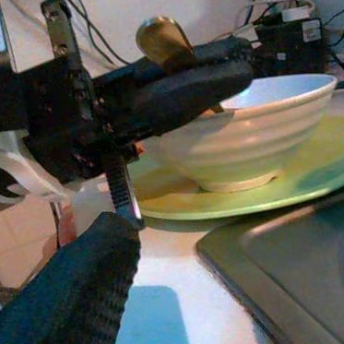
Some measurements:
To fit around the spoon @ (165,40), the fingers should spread 0.8in.
